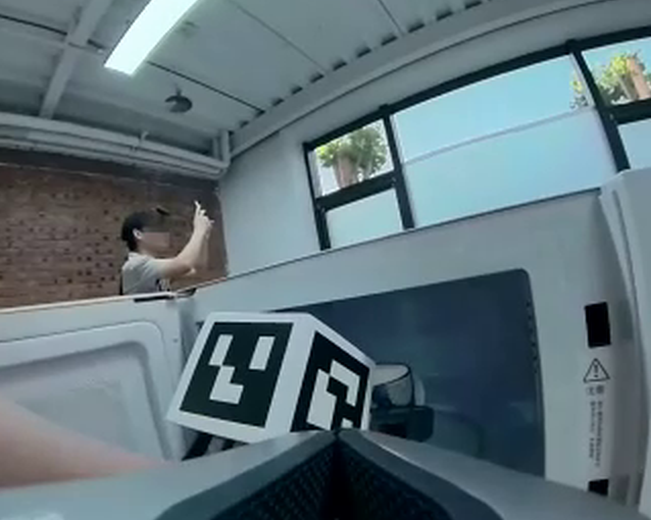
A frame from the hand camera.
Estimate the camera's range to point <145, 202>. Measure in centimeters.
277.2 centimeters from the camera.
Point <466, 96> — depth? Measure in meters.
Point <466, 96> sits about 2.278 meters away.
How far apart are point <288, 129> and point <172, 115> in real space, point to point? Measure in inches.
Close to 43.9 inches.
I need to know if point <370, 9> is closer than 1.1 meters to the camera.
no
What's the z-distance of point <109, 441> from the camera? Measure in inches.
Somewhere near 8.1 inches.
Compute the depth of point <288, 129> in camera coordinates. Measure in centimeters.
Looks like 298.2 centimeters.
